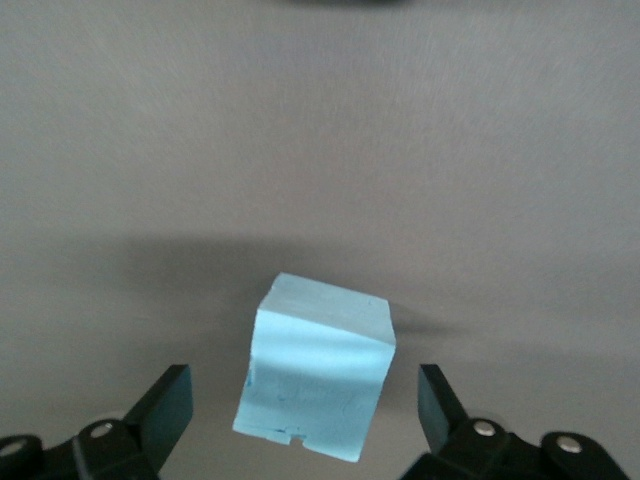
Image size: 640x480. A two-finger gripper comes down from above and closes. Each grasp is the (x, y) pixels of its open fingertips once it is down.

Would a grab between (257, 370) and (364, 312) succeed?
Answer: No

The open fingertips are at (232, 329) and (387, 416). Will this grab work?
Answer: Yes

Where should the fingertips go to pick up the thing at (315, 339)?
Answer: [[238, 333], [393, 378]]

